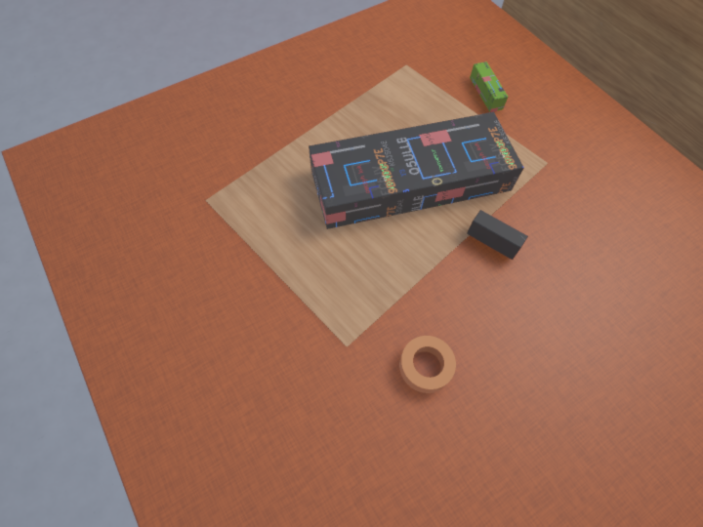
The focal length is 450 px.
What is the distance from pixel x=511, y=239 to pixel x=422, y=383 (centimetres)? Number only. 19.4
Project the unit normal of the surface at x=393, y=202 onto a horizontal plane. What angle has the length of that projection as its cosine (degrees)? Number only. 0
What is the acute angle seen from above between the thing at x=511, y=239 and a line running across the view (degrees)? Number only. 36
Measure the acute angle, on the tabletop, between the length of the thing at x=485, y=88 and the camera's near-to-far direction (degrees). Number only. 17
